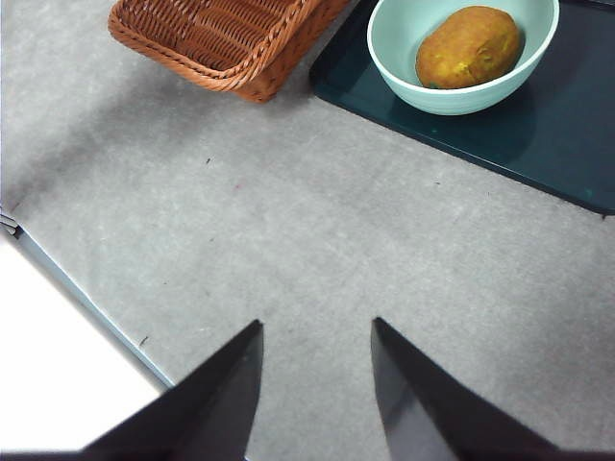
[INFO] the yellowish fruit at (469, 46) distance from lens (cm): 28.7
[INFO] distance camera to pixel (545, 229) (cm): 27.7
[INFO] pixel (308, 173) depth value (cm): 34.4
